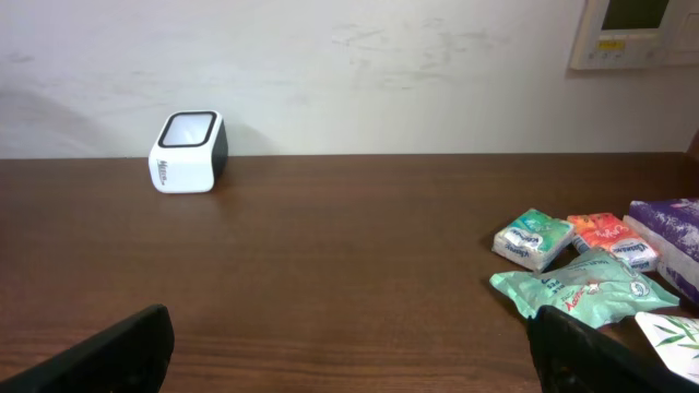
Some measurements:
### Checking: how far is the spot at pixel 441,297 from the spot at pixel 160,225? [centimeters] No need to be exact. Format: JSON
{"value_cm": 35}

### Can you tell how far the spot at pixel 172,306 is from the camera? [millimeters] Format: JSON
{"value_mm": 327}

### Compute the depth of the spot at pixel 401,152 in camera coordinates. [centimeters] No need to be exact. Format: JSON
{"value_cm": 62}

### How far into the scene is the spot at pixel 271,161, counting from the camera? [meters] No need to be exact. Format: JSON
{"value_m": 0.61}

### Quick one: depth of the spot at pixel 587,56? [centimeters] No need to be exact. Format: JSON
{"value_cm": 53}

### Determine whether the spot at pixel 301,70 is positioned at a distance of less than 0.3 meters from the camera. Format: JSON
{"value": false}

